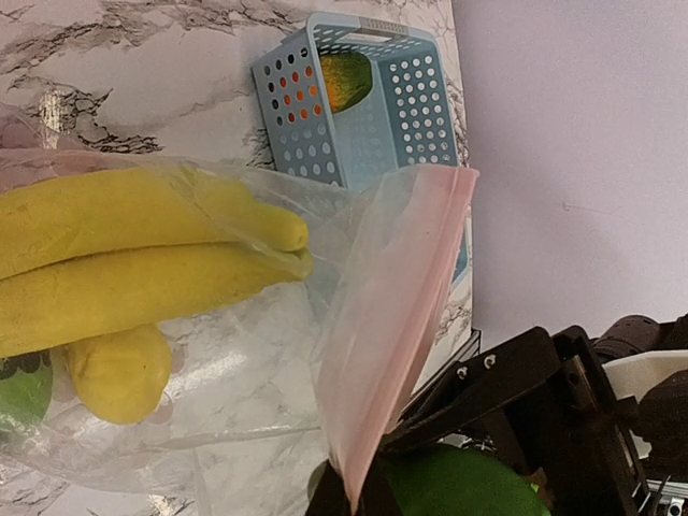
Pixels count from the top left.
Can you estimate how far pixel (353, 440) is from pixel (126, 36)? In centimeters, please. 28.1 centimeters
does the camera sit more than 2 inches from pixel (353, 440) yes
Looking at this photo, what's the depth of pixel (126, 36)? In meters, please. 0.188 meters
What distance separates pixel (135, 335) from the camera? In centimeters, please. 16.3 centimeters
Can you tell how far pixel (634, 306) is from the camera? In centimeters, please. 53.0 centimeters
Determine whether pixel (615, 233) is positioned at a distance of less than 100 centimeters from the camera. yes
